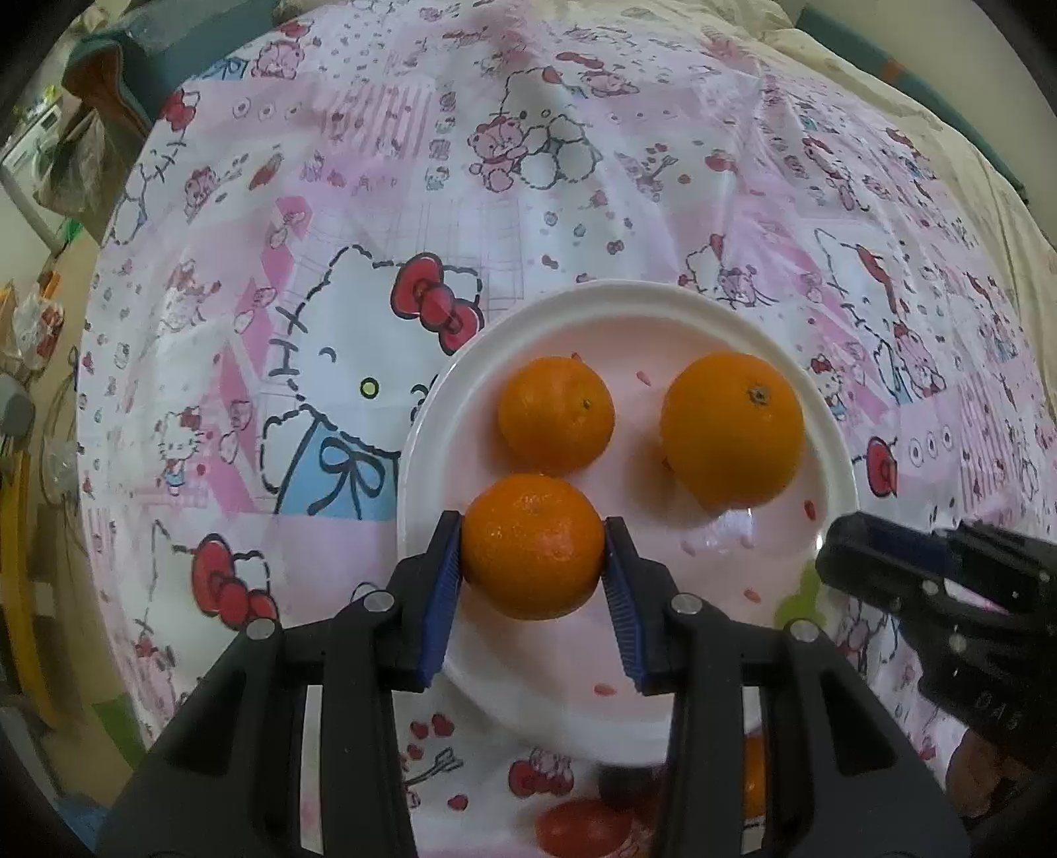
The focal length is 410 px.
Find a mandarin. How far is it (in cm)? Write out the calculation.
Location: (534, 540)
Endpoints: (461, 546), (603, 546)
Size in pixels = 603 - 461 = 142 px
True size ≈ 3.8 cm
Depth = focal length · true size / size in pixels = 410 · 3.8 / 142 = 11.0 cm
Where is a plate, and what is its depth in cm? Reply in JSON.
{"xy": [552, 680], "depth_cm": 12.5}
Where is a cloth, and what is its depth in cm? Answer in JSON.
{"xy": [331, 210], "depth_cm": 18.3}
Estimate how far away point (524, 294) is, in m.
0.185
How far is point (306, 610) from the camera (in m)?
0.121
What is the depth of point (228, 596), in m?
0.114
